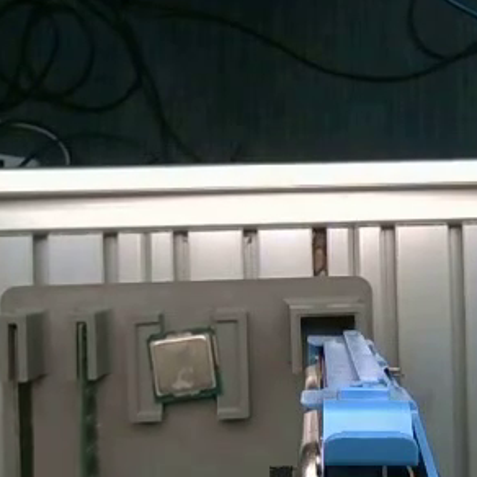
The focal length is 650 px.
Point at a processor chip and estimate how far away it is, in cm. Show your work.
Position in the image: (182, 356)
Edge pixels: (180, 332), (187, 397)
Size in the image = sqrt((187 - 180)**2 + (397 - 332)**2) = 65 px
Actual size ~ 3.6 cm
Depth = focal length * actual size / size in the image = 650 * 3.6 / 65 = 36.0 cm
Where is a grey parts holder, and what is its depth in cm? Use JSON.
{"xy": [113, 464], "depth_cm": 35.7}
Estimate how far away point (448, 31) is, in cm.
126.9
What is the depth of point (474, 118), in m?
1.271
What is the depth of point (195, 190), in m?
0.374
